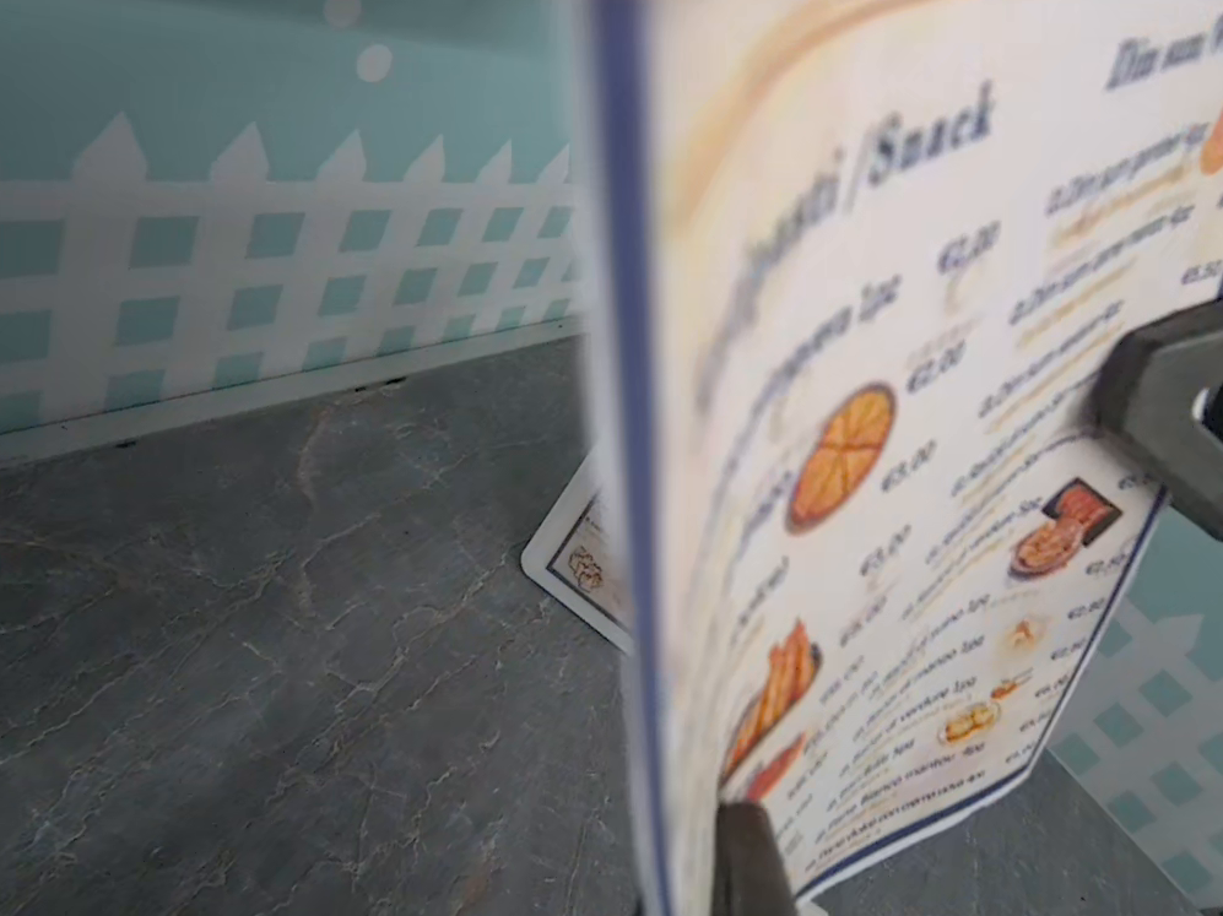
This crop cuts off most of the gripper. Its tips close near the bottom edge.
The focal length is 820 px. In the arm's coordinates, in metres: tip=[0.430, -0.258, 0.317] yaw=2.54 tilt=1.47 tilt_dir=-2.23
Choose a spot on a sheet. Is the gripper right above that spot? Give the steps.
Sheet: at (974, 265)
Where the gripper would land: below the picture
Error right in the picture ~ -0.003 m
Error up in the picture ~ 0.032 m
Picture right, in the arm's axes = (cos(yaw), sin(yaw)) = (cos(2.54), sin(2.54)) = (-0.824, 0.566)
Picture up, in the arm's axes = (-sin(yaw), cos(yaw)) = (-0.566, -0.824)
Move = error right * picture right + error up * picture up = -0.003 * (-0.824, 0.566) + 0.032 * (-0.566, -0.824) = (-0.016, -0.028) m
New position = tip + move = (0.430, -0.258) + (-0.016, -0.028) = (0.414, -0.286) m
Distance to move = sqrt((-0.016)**2 + (-0.028)**2) = 0.032 m
Lined up (within 0.02 m)? 0.032 >= 0.02, so no
